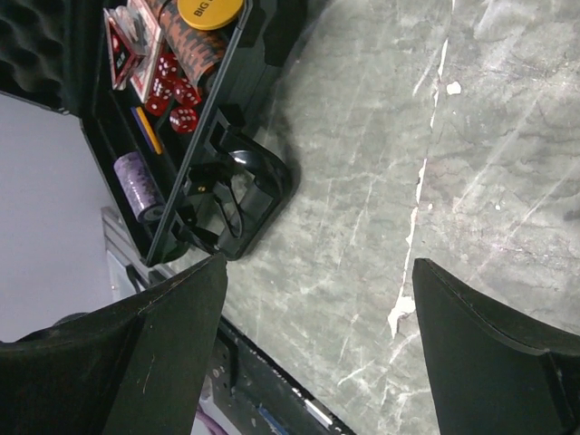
What's the depth to the surface at (566, 48)?
Answer:
Its depth is about 14.2 cm.
What's the depth to the surface at (269, 134)?
Answer:
Its depth is about 29.9 cm.
What's the depth to the surface at (27, 273)?
Answer:
Its depth is about 64.3 cm.
What's the depth to the surface at (178, 322)?
Answer:
Its depth is about 10.7 cm.
